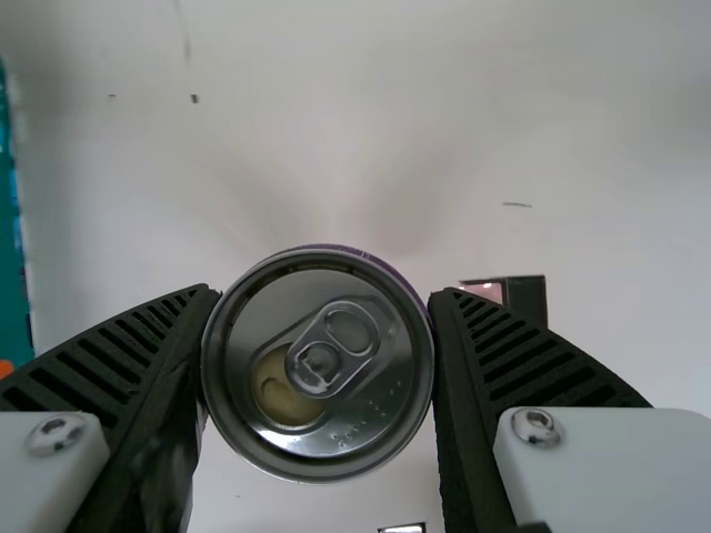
What depth would a depth sensor at the camera report for the surface at column 456, row 225? In cm, please. Return JSON.
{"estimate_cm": 33.8}
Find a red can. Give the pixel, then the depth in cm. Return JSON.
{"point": null, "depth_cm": null}
Which one's nearer, the purple can @ column 319, row 364 or the surface at column 579, row 318? Return JSON.
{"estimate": "purple can @ column 319, row 364"}
the depth at the surface at column 382, row 192? In cm, please. Return JSON.
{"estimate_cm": 33.2}
